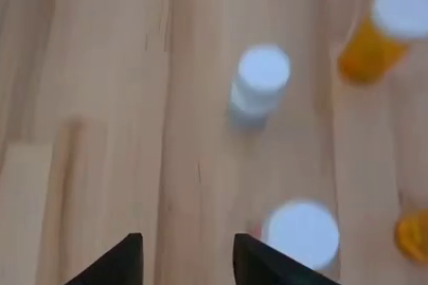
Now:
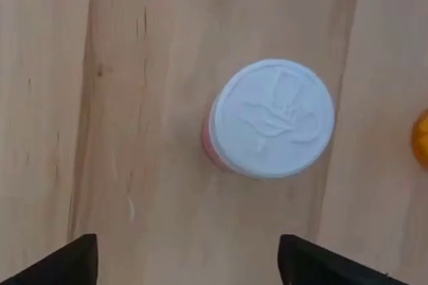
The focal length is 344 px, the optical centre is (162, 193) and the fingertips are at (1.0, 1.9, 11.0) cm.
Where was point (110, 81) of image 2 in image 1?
[177, 214]
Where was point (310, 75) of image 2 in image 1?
[321, 208]
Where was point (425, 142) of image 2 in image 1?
[405, 243]
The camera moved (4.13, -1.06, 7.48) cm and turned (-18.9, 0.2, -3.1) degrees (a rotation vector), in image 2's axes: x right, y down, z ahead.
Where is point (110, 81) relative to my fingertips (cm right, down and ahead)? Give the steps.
In image 1: (177, 214)
Lens distortion: small
Without the rotation = (177, 214) rotated by (18.9, -0.2, 3.1) degrees = (178, 99)
Disparity in x = 178 - 110 = 68 px
Pixels from centre = 178 - 162 = 16 px
Depth = (focal length · move right - pixels from centre · move ahead) / disparity = (344 · 4.13 - 16 · 7.48) / 68 = (1420.72 - 119.68) / 68 = 1301.04 / 68 = 19.1 cm
Right of the camera = (x - centre x) · depth / focal length = (110 - 162) · 19.1 / 344 = -2.9 cm
Down from the camera = (y - centre y) · depth / focal length = (81 - 193) · 19.1 / 344 = -6.2 cm
From the fingertips = (right, down, depth) - fingertips = (-2.9, -6.2, 19.1) - (1.0, 1.9, 11.0) = (-3.9, -8.1, 8.1) cm
Is that point where the fingertips would close? no
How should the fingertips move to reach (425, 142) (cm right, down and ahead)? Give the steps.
In image 1: (405, 243)
Lens distortion: small
Without the rotation = (405, 243) rotated by (18.9, -0.2, 3.1) degrees = (403, 142)
Disparity in x = 403 - 425 = -22 px
Pixels from centre = 403 - 162 = 241 px
Depth = (focal length · move right - pixels from centre · move ahead) / disparity = (344 · 4.13 - 241 · 7.48) / (-22) = (1420.72 - 1802.68) / (-22) = -381.96 / (-22) = 17.4 cm
Right of the camera ≈ 13.5 cm
Down from the camera ≈ -2.6 cm
From the fingertips = (right, down, depth) - fingertips = (13.5, -2.6, 17.4) - (1.0, 1.9, 11.0) = (12.5, -4.5, 6.4) cm
Is that point where the fingertips would close? no
